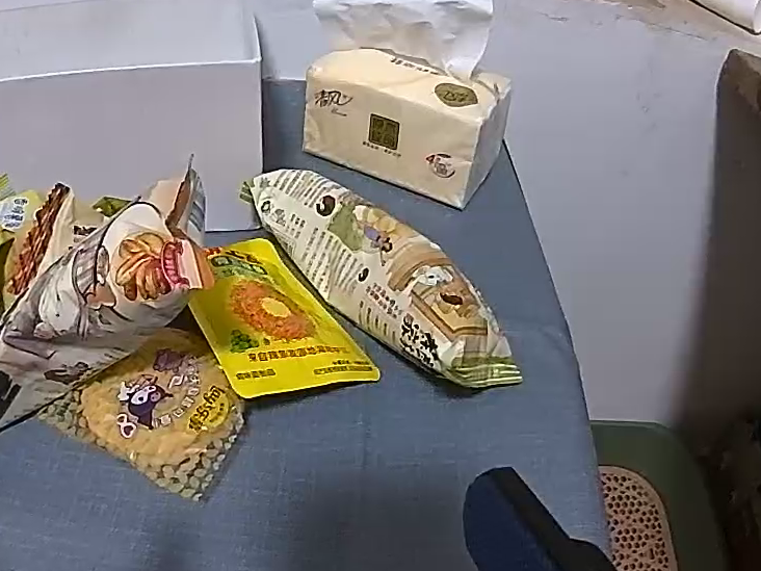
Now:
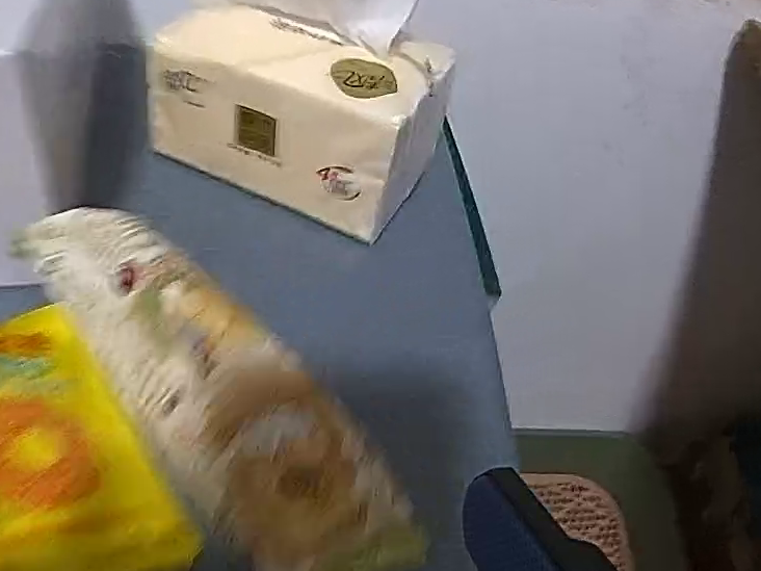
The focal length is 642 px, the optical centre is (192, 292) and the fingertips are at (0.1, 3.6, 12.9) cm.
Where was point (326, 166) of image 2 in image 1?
[433, 154]
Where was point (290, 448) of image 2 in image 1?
[444, 285]
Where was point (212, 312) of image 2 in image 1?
[385, 220]
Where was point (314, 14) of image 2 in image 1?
[417, 54]
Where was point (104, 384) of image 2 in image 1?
[305, 279]
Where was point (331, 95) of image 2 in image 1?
[435, 105]
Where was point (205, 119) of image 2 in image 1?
[346, 124]
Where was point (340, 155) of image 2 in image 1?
[442, 146]
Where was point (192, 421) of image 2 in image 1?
[379, 279]
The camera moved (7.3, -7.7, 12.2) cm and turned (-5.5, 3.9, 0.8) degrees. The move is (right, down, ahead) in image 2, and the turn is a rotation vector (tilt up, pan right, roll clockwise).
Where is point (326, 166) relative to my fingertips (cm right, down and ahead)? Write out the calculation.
Match in image 1: (433, 154)
Lens distortion: too large to triangulate
Depth ≈ 28.5 cm
Right of the camera ≈ 6.2 cm
Down from the camera ≈ -5.7 cm
From the fingertips = (right, down, depth) - fingertips = (6.2, -5.7, 28.5) - (0.1, 3.6, 12.9) = (6.1, -9.3, 15.6) cm
Between the fingers? no
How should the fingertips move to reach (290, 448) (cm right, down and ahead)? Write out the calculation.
Match in image 1: (444, 285)
Lens distortion: small
Without the rotation = (444, 285) rotated by (5.5, -3.9, -0.8) degrees = (396, 221)
Disparity in y = 221 - 448 = -227 px
Pixels from centre = 221 - 292 = -71 px
Depth = (focal length · move down - pixels from centre · move ahead) / disparity = (642 · (-7.7) - (-71) · 12.2) / (-227) = (-4943.4 - (-866.2)) / (-227) = -4077.2 / (-227) = 18.0 cm
Right of the camera ≈ 2.8 cm
Down from the camera ≈ 4.5 cm
From the fingertips = (right, down, depth) - fingertips = (2.8, 4.5, 18.0) - (0.1, 3.6, 12.9) = (2.7, 0.9, 5.1) cm
Between the fingers? no
